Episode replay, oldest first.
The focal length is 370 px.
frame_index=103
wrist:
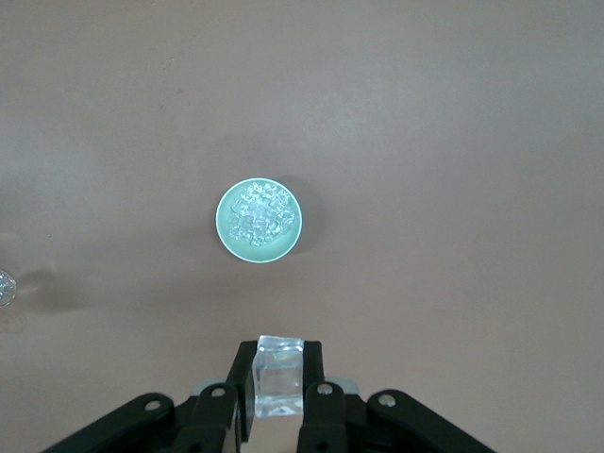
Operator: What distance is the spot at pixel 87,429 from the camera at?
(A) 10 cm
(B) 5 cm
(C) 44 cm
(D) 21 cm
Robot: (A) 10 cm
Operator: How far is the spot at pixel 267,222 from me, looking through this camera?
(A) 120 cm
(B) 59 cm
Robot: (B) 59 cm
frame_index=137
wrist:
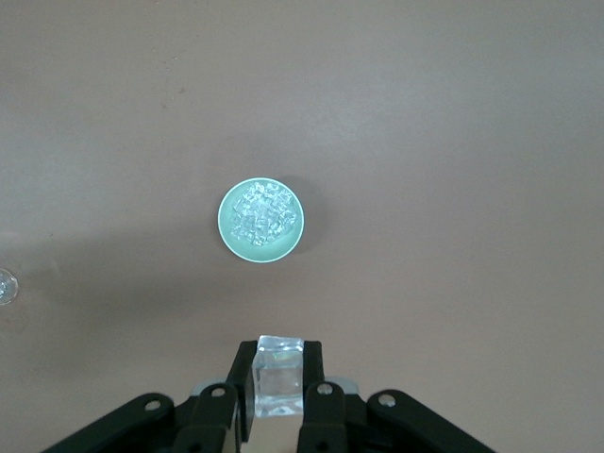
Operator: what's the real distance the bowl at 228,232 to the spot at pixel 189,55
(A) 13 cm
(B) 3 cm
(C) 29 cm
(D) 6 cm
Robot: (C) 29 cm
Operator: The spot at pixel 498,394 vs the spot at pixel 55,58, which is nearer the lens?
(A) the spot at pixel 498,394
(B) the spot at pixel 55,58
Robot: (B) the spot at pixel 55,58
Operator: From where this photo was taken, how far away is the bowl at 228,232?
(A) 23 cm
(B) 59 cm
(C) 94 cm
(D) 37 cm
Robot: (B) 59 cm
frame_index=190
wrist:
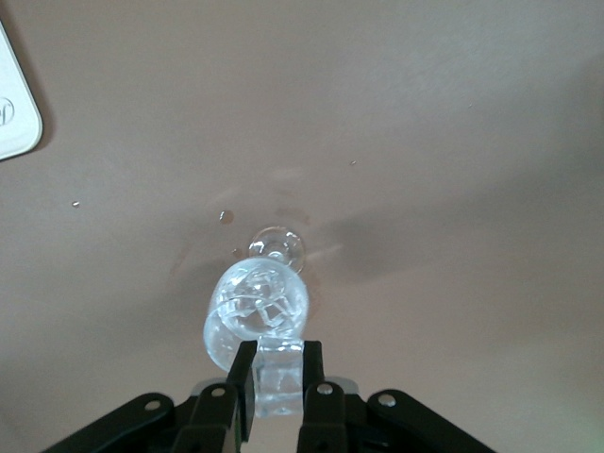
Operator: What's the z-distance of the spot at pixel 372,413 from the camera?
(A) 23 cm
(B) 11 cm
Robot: (B) 11 cm
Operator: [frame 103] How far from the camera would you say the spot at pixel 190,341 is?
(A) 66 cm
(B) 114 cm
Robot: (A) 66 cm
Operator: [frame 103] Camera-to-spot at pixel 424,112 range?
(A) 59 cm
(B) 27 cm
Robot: (A) 59 cm
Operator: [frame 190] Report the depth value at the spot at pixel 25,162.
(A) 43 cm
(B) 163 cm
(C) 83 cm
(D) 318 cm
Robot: (A) 43 cm
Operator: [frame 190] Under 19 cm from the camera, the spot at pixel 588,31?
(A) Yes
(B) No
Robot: (B) No
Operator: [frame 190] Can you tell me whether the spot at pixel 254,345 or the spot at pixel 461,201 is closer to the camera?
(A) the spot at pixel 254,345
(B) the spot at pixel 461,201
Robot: (A) the spot at pixel 254,345
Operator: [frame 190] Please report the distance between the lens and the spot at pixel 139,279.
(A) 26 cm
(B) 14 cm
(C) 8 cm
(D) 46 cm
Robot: (D) 46 cm
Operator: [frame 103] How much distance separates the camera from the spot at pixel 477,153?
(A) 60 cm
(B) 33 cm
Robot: (A) 60 cm
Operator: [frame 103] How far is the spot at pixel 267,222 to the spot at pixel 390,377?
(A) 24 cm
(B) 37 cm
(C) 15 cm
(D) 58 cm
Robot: (B) 37 cm
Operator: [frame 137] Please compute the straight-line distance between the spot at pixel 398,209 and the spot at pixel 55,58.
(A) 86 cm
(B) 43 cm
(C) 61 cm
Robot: (C) 61 cm
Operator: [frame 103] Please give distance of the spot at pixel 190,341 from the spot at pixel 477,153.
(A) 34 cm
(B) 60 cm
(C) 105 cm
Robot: (B) 60 cm
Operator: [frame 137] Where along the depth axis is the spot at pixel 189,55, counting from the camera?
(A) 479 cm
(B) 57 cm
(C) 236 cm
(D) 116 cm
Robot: (B) 57 cm
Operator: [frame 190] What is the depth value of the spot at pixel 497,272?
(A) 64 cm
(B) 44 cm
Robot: (B) 44 cm
